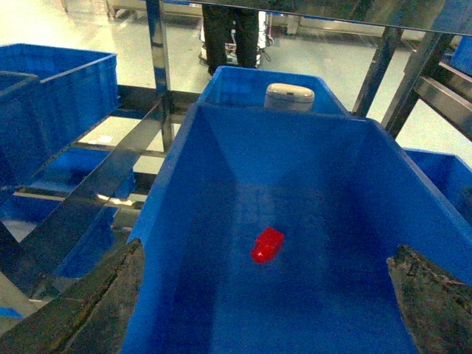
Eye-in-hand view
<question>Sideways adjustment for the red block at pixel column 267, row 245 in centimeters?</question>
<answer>Right 2.9 centimeters.</answer>
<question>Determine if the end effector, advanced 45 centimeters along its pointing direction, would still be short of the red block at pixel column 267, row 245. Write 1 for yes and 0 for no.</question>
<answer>0</answer>
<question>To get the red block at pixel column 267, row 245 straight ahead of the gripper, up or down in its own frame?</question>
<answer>Down.</answer>
